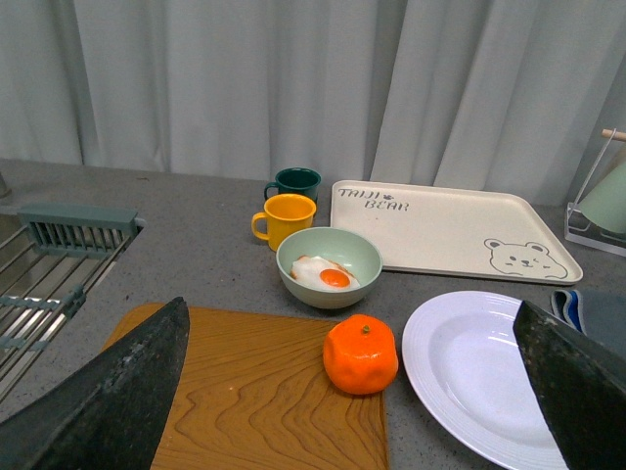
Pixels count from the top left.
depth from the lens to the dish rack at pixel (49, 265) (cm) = 63.0
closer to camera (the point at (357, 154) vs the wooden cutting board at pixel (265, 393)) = wooden cutting board at pixel (265, 393)
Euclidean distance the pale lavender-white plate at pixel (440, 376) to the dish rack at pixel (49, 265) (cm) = 61.3
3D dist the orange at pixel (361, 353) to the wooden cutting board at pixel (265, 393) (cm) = 10.2
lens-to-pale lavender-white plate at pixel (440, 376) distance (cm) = 40.4
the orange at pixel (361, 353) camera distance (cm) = 35.7
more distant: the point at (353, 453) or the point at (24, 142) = point at (24, 142)
